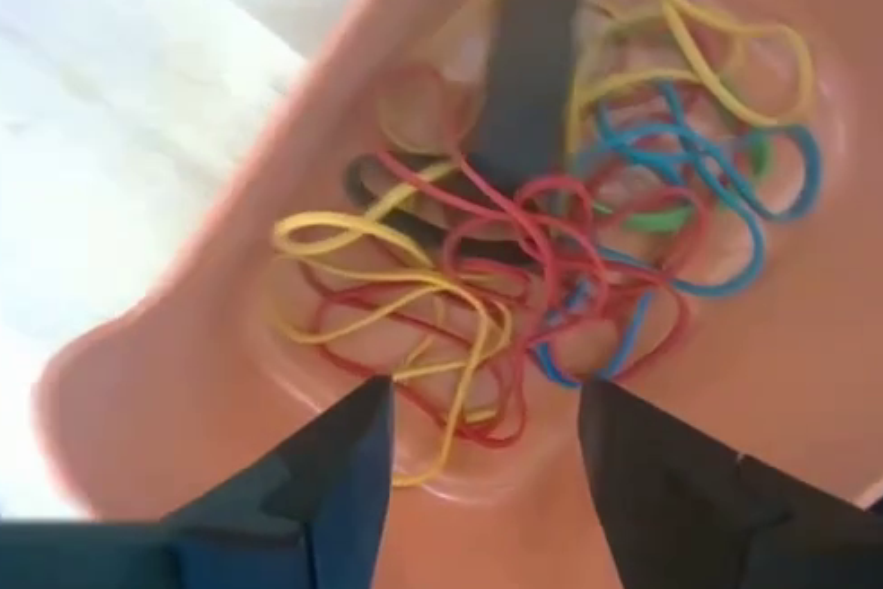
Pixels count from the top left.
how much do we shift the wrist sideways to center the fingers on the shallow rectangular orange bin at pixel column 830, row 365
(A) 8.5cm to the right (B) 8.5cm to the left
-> A
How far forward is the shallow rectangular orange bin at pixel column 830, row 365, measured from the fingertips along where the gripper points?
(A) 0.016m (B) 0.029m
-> B
